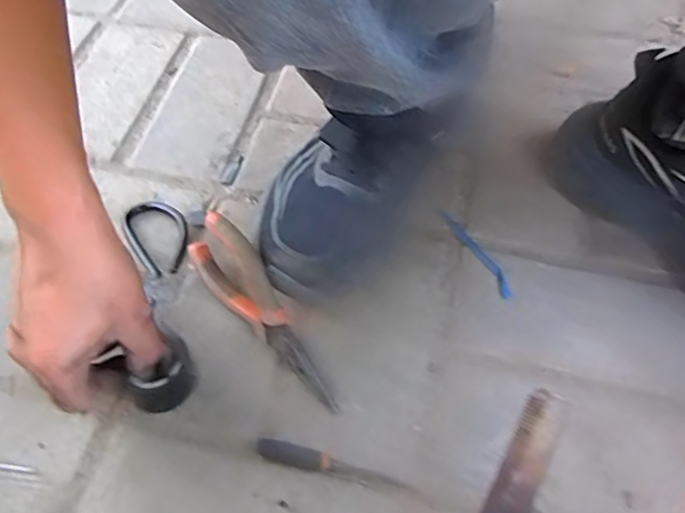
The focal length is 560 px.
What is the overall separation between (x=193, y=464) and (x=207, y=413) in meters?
0.034

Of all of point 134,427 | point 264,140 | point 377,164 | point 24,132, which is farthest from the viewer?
point 264,140

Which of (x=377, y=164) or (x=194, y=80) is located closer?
(x=377, y=164)

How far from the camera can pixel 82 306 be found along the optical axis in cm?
29.5

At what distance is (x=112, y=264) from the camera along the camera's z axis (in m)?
0.303

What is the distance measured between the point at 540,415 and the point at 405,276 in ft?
0.750

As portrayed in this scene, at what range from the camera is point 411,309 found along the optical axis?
42.2 cm

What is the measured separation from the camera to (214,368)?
15.37 inches

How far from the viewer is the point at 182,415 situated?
0.370 metres

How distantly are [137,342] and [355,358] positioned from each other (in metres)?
0.151

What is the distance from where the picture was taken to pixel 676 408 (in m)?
0.391

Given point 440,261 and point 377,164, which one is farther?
point 440,261

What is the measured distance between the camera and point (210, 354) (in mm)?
396

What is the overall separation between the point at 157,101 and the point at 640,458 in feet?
1.601

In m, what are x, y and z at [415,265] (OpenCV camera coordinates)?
(0.056, 0.007, 0.442)

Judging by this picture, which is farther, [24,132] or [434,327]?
[434,327]

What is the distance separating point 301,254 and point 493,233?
17.1 cm

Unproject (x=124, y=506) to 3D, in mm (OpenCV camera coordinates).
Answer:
(-133, 153, 335)

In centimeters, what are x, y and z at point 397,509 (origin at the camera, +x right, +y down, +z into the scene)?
(3.3, 15.5, 34.5)

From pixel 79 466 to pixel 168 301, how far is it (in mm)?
128

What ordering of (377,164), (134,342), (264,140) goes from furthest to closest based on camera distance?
(264,140)
(377,164)
(134,342)

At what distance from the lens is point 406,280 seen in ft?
1.427

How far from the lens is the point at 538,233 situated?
46.6cm
